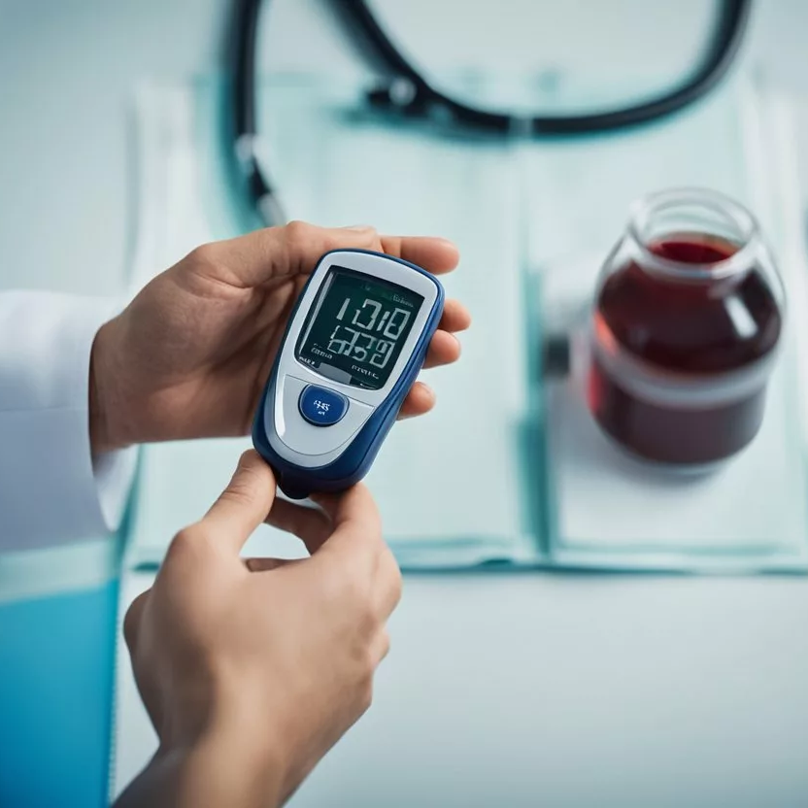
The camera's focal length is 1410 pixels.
Can I get the width of the blood glucose meter @ (344, 367)? Tell me briefly.
Measured across, the blood glucose meter @ (344, 367) comes to 0.045 m.
What's the physical length of the blood glucose meter @ (344, 367)? Answer in a sentence.
Tip to tip, the blood glucose meter @ (344, 367) measures about 0.087 m.
Okay, and how long is the glass jar @ (685, 328)? Answer in a sentence.
The longest side of the glass jar @ (685, 328) is approximately 0.098 m.
For a 0.028 m opening, is the glass jar @ (685, 328) narrow enough? Reply YES or NO.
NO.
Compute the depth of the blood glucose meter @ (344, 367) in camera coordinates. Answer in a sentence.
The scene depth at the blood glucose meter @ (344, 367) is 0.474 m.
